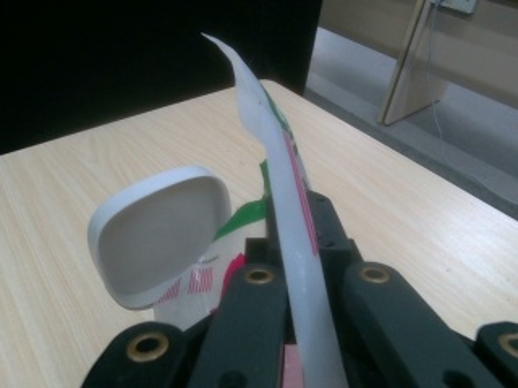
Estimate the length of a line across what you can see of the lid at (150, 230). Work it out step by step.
Real size ≈ 7.2 cm
Edge pixels: (102, 279), (209, 172)
Apparent size = √((209 - 102)² + (279 - 172)²) = 151 px
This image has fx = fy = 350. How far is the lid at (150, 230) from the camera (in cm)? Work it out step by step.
Depth = focal length × real size / apparent size = 350 × 7.2 / 151 = 16.7 cm
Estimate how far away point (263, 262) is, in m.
0.08
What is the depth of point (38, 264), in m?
0.33
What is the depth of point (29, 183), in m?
0.41
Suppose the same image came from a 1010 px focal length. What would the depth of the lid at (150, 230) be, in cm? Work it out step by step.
Depth = focal length × real size / apparent size = 1010 × 7.2 / 151 = 48.2 cm
